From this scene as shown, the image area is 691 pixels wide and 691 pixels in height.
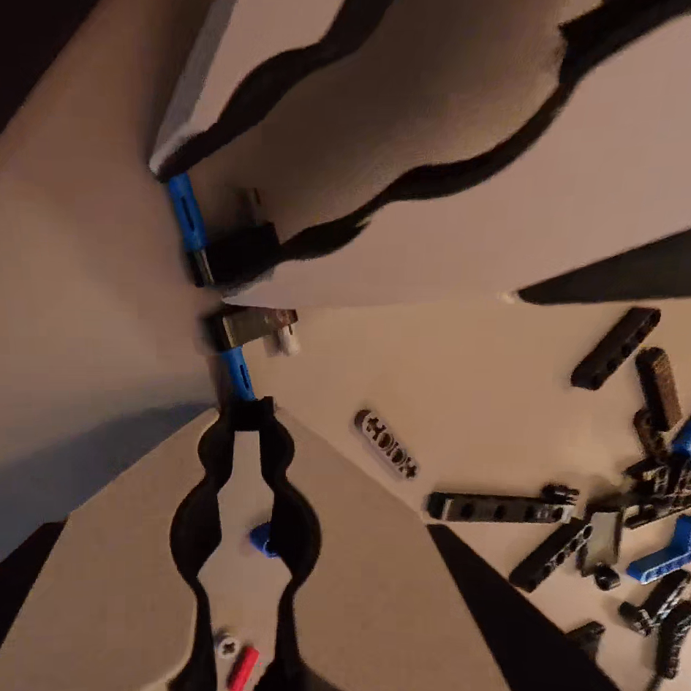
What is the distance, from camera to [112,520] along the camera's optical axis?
0.085 metres

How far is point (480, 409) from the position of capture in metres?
0.207

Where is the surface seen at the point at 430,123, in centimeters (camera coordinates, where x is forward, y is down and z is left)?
(17.8, -5.4, -2.0)

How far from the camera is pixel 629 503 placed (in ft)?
0.808

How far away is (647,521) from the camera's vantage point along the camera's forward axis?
0.273m

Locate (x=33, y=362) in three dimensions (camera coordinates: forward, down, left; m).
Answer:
(0.123, 0.005, 0.069)

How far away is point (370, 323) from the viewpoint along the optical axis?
0.175 metres

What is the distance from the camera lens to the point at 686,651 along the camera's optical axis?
1.063 feet

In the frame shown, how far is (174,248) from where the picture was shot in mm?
139

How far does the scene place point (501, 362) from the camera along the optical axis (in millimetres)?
209

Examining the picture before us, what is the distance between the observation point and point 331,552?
0.278 ft

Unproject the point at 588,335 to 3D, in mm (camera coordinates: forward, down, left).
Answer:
(232, 2, -83)
